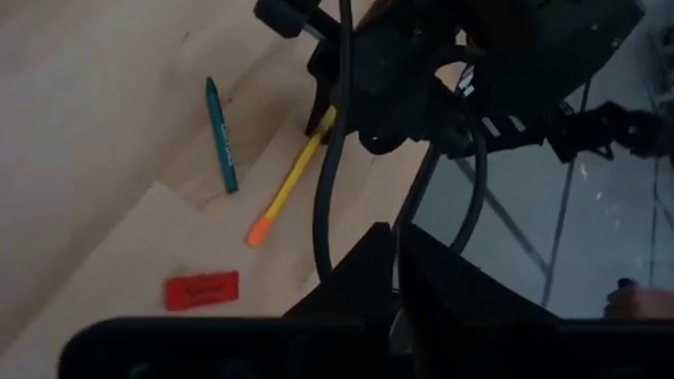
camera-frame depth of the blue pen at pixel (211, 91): 293 mm
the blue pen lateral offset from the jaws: left 125 mm
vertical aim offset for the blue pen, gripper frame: up 14 mm
